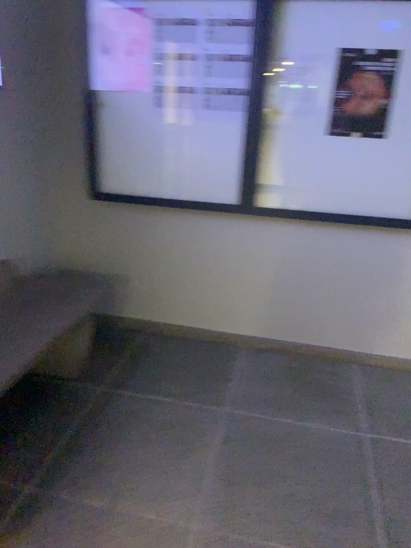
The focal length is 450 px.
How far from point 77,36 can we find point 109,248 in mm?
1220

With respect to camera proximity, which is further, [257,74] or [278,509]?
[257,74]

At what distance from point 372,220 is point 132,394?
5.27 ft

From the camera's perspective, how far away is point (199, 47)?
2.38m

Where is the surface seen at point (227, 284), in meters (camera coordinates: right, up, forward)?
(0.14, -0.10, 2.82)

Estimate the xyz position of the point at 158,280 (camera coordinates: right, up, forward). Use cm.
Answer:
(-30, -8, 290)

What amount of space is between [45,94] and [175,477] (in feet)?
7.15

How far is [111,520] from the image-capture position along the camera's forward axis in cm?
168

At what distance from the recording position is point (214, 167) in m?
2.59

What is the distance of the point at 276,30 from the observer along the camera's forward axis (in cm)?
229

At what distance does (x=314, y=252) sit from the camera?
264cm

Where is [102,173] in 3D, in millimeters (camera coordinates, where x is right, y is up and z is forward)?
(-614, 570, 2732)

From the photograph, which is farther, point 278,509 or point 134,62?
point 134,62

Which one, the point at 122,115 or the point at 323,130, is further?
the point at 122,115

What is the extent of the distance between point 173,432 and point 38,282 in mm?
1184

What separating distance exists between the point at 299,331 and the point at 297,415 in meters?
0.65

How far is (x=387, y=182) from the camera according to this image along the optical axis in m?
2.42

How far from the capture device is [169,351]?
2820 mm

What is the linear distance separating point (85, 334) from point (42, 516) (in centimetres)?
128

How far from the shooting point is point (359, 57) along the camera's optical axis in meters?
2.24

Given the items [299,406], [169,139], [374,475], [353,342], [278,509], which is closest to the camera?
[278,509]

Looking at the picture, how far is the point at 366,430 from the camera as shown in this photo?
2.21m

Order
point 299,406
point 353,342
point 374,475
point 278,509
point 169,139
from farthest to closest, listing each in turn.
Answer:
point 353,342 → point 169,139 → point 299,406 → point 374,475 → point 278,509
